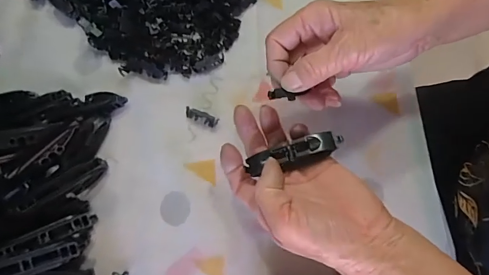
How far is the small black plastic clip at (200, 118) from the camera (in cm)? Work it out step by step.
Edges: (185, 112), (218, 123)
Real size ≈ 3.5 cm
Size in pixels = √((218 - 185)² + (123 - 112)²) = 35 px
Focal length ≈ 370 px
Depth = focal length × real size / size in pixels = 370 × 3.5 / 35 = 37.0 cm
